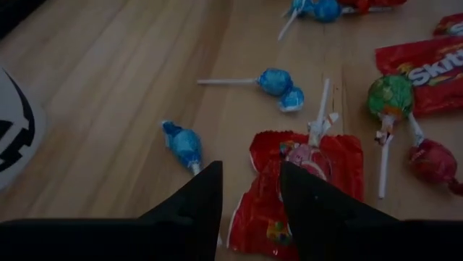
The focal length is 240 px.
length the small blue-wrapped lollipop at pixel 181,143 please
Measure in millimetres. Number only.
38

Please work out how wide the small blue-wrapped lollipop at pixel 181,143 is. Measure in millimetres. Number only.
19

Which is further into the scene, the crumpled red packet at pixel 262,199 or the small blue-wrapped lollipop at pixel 181,143?
small blue-wrapped lollipop

Tell me how far into the scene the pink lollipop at pixel 307,156 sits, measured from the camera. Measure in millimetres. Number only.
129

